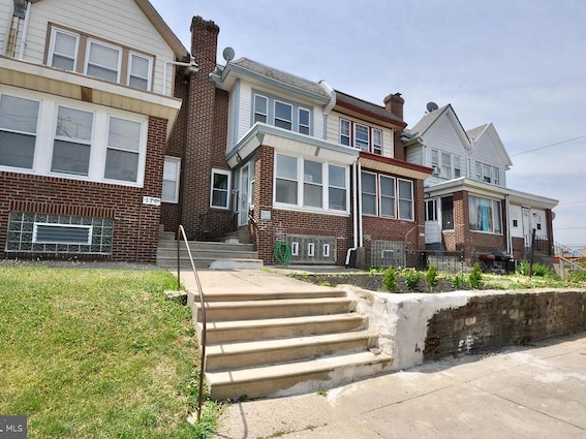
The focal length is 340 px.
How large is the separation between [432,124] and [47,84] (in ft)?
61.8

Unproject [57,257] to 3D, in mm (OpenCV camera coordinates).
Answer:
(-5548, 898, 7794)

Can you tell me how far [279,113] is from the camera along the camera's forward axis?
14287 millimetres

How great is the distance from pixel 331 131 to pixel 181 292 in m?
12.9

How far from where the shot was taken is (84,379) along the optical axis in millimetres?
2810

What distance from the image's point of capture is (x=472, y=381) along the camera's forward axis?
3.94 metres

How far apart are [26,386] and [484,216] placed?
64.3 feet

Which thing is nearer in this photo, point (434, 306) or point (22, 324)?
point (22, 324)

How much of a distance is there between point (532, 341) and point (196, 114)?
12314 mm

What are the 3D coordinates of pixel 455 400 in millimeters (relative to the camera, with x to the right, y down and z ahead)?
(1629, 1818, 3414)

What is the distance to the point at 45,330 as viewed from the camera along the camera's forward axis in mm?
3348

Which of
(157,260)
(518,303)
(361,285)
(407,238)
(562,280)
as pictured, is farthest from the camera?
(407,238)

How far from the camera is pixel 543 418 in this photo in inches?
122

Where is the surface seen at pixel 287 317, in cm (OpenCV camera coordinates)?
(-7, 130, 445)

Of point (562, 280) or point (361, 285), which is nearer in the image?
point (361, 285)

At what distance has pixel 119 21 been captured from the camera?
34.6ft

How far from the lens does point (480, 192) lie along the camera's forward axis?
693 inches

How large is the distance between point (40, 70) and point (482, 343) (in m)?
10.5

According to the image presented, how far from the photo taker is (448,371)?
424cm

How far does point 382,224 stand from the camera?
13632mm

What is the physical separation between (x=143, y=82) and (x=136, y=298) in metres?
8.83

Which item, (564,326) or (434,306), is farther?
(564,326)

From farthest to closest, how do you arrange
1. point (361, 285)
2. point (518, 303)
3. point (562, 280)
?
point (562, 280)
point (361, 285)
point (518, 303)
